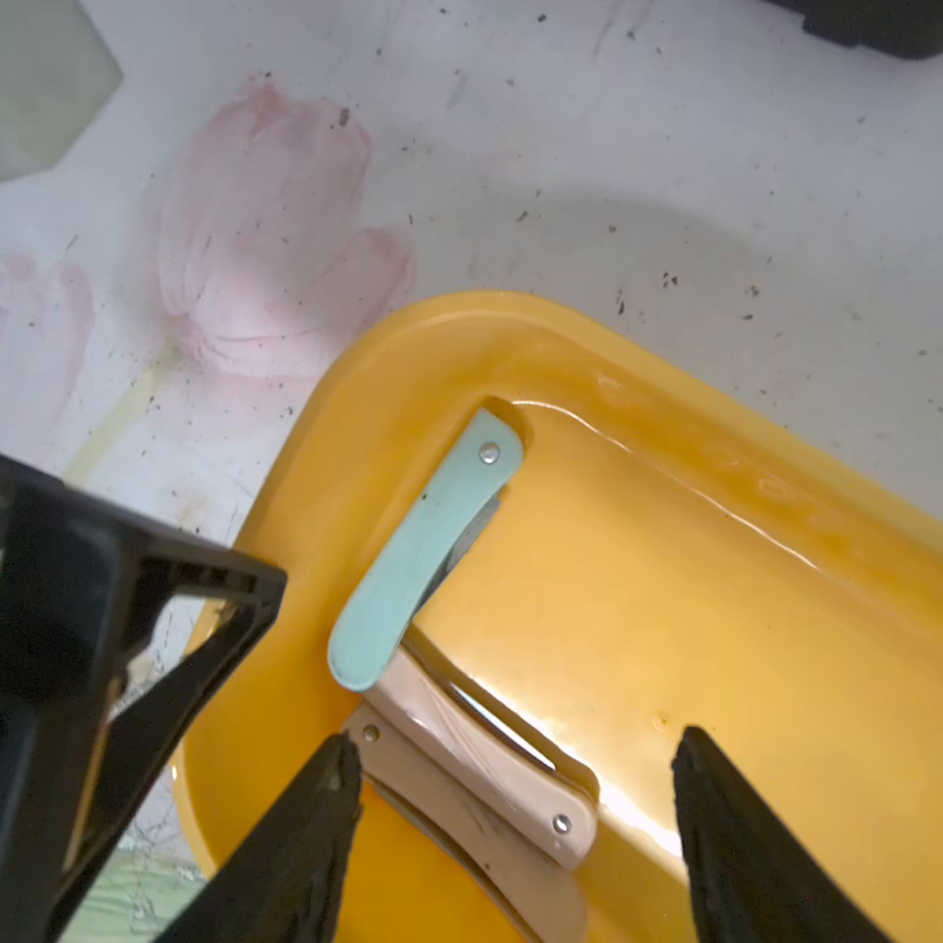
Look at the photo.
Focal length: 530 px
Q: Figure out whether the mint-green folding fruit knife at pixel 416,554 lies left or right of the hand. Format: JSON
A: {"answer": "left"}
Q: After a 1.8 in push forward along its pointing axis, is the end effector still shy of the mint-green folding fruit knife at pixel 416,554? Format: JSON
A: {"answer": true}
